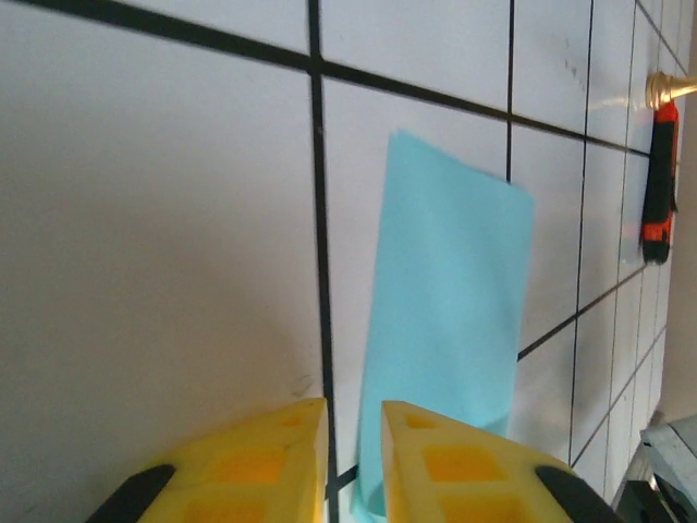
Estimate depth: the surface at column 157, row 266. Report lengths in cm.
7.1 cm from the camera.
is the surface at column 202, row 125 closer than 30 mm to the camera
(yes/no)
No.
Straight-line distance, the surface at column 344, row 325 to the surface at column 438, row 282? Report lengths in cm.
The distance is about 4.3 cm.
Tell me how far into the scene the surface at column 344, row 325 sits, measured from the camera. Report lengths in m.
Roughly 0.106 m from the viewpoint.
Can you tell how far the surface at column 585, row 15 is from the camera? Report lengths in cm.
Maybe 21.9 cm.
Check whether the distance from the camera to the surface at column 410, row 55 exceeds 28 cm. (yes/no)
No.
